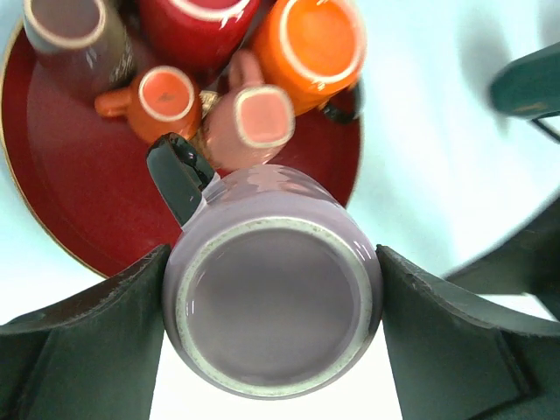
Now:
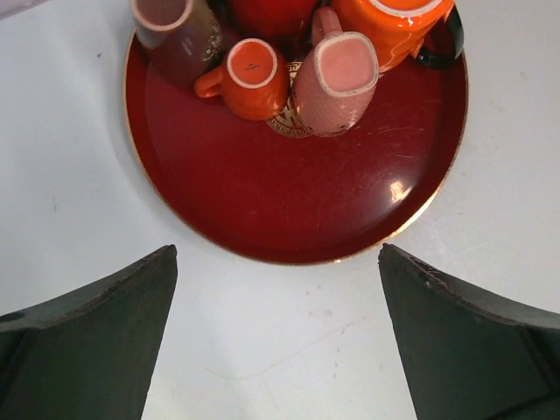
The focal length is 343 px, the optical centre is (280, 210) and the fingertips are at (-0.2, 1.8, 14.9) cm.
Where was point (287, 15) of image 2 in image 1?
[207, 50]
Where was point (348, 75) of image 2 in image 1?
[265, 128]
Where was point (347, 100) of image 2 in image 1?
[262, 150]
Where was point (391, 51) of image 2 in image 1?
[301, 105]
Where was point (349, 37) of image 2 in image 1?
[269, 91]
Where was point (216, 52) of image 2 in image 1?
[125, 74]
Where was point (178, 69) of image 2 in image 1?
[78, 82]
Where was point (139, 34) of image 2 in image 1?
[30, 35]
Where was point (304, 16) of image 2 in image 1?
[224, 53]
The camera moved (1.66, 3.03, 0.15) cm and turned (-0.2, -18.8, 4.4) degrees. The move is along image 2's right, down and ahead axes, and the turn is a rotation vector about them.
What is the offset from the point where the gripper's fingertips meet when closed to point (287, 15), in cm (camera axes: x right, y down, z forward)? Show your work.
In image 1: (207, 50)
Lens distortion: small
With the camera's turn undone = (207, 50) rotated by (0.2, 18.8, -4.4) degrees = (309, 54)
Disparity in y = 54 − 15 = 39 px
Pixels from centre = 54 − 210 = -156 px
Depth = (focal length × move down − pixels from centre × move ahead) ÷ disparity = (343 × 3.03 − (-156) × 0.15) ÷ 39 = (1039.29 − (-23.4)) ÷ 39 = 1062.69 ÷ 39 = 27.2 cm
Right of the camera = (x − centre x) × depth ÷ focal length = (287 − 280) × 27.2 ÷ 343 = 0.6 cm
Down from the camera = (y − centre y) × depth ÷ focal length = (15 − 210) × 27.2 ÷ 343 = -15.5 cm
Offset = (right, down, depth) − fingertips = (0.6, -15.5, 27.2) − (-0.2, 1.8, 14.9) = (0.8, -17.3, 12.3) cm
Would the fingertips close on that exact spot? no
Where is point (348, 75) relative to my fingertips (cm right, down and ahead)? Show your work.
In image 1: (265, 128)
Lens distortion: small
With the camera's turn undone = (265, 128) rotated by (0.2, 18.8, -4.4) degrees = (373, 121)
Disparity in y = 121 − 75 = 46 px
Pixels from centre = 121 − 210 = -89 px
Depth = (focal length × move down − pixels from centre × move ahead) ÷ disparity = (343 × 3.03 − (-89) × 0.15) ÷ 46 = (1039.29 − (-13.35)) ÷ 46 = 1052.64 ÷ 46 = 22.9 cm
Right of the camera = (x − centre x) × depth ÷ focal length = (348 − 280) × 22.9 ÷ 343 = 4.5 cm
Down from the camera = (y − centre y) × depth ÷ focal length = (75 − 210) × 22.9 ÷ 343 = -9.0 cm
Offset = (right, down, depth) − fingertips = (4.5, -9.0, 22.9) − (-0.2, 1.8, 14.9) = (4.7, -10.8, 8.0) cm
Would the fingertips close on that exact spot? no
